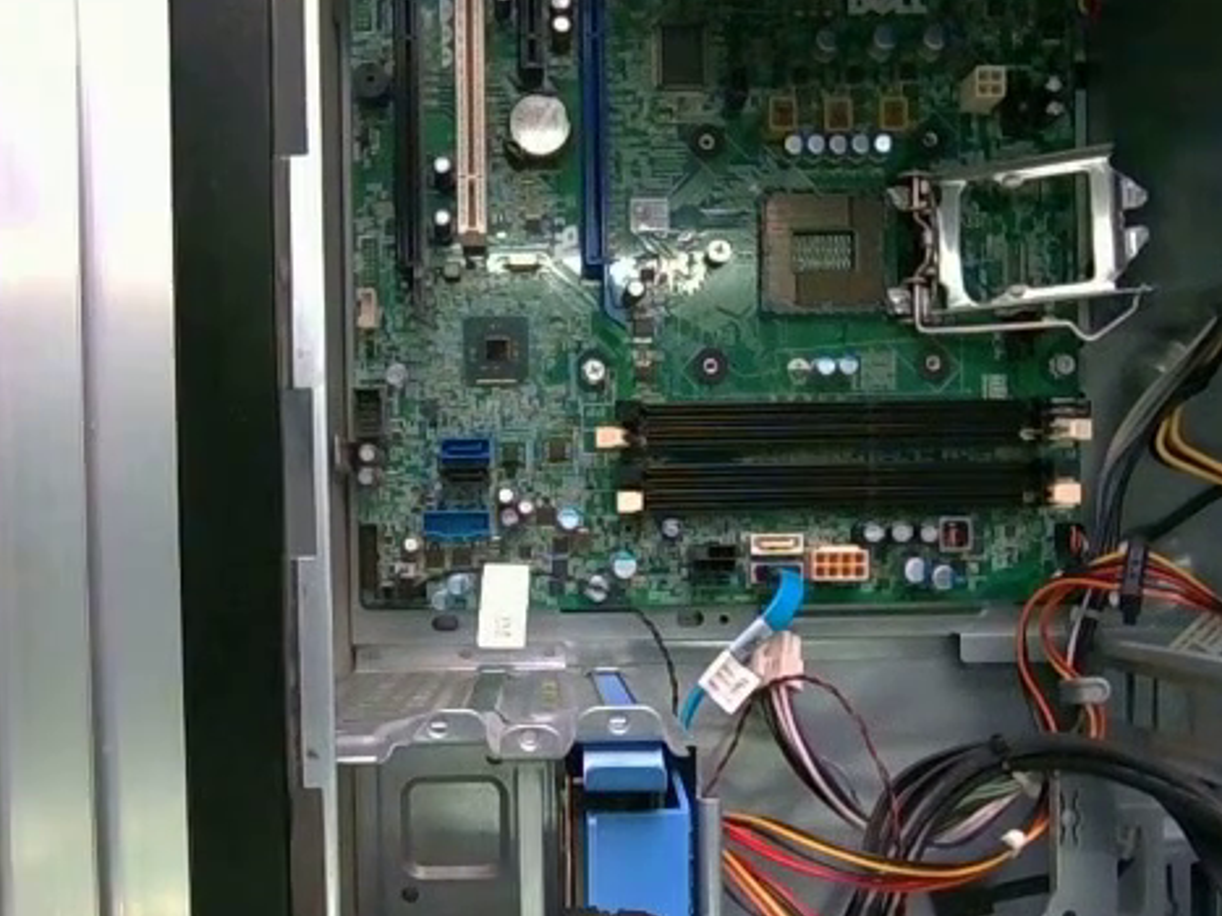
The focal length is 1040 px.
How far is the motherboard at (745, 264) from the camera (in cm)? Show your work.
Physical size ~ 23.9 cm
Edge pixels: (354, 264), (1087, 264)
Apparent size = 1087 - 354 = 733 px
Depth = focal length * physical size / apparent size = 1040 * 23.9 / 733 = 33.9 cm
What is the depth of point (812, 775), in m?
0.327
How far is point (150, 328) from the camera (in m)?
0.363
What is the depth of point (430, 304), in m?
0.342
